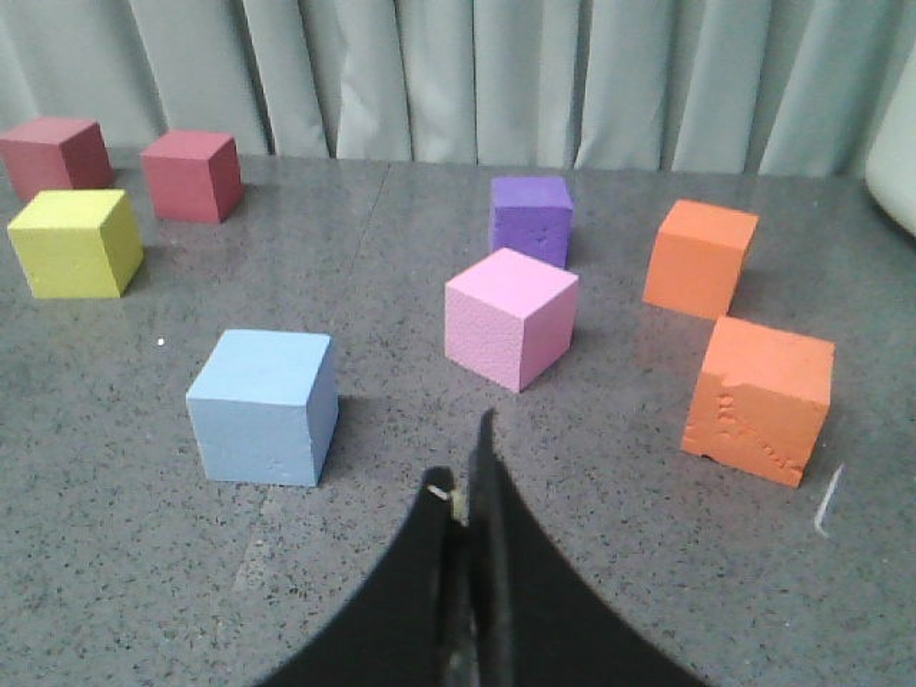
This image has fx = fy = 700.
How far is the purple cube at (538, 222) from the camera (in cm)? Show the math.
Physical span ≈ 6.1 cm
Edges: (491, 222), (571, 222)
Apparent span = 571 − 491 = 80 px
Depth = focal length × physical span / apparent span = 700 × 6.1 / 80 = 53.4 cm
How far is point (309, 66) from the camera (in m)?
0.710
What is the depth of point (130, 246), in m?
0.542
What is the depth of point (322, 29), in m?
0.695
